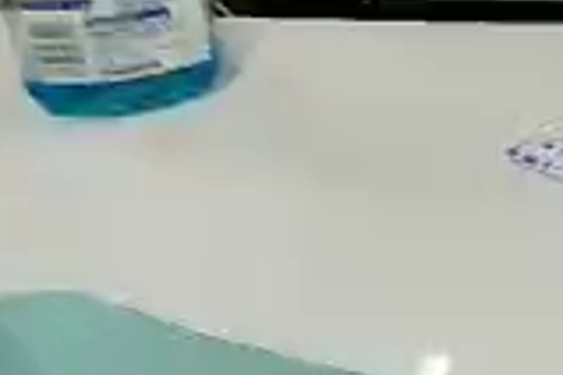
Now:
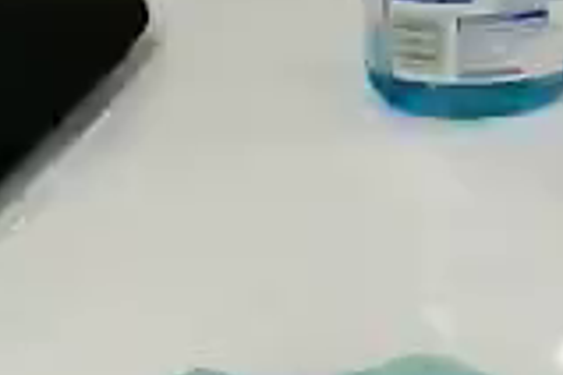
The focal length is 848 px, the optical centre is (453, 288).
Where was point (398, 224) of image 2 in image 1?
[44, 202]
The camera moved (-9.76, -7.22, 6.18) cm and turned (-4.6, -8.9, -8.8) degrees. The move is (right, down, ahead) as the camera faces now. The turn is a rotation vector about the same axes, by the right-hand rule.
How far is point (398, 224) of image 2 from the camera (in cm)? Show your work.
Same point in image 1: (44, 202)
Lens distortion: small
Without the rotation = (44, 202) rotated by (4.6, 8.9, 8.8) degrees = (213, 90)
Disparity in x = 213 − 398 = -185 px
Pixels from centre = 213 − 453 = -240 px
Depth = (focal length × move right − pixels from centre × move ahead) ÷ disparity = (848 × (-9.76) − (-240) × 6.18) ÷ (-185) = (-8276.48 − (-1483.2)) ÷ (-185) = -6793.28 ÷ (-185) = 36.7 cm
